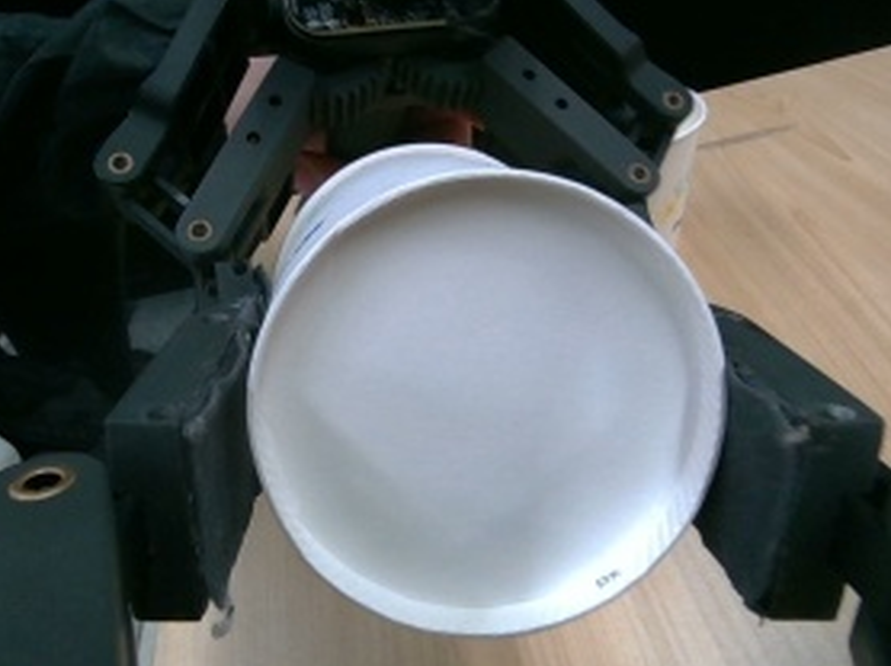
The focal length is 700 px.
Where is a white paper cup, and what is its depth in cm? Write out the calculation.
Location: (485, 379)
Edge pixels: (423, 629), (548, 178)
Size in pixels = √((548 − 423)² + (629 − 178)²) = 468 px
Physical size ≈ 5.4 cm
Distance from the camera = focal length × physical size / size in pixels = 700 × 5.4 / 468 = 8.1 cm
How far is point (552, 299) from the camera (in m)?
0.08
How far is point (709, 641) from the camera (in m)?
0.23
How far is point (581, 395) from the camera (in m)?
0.08
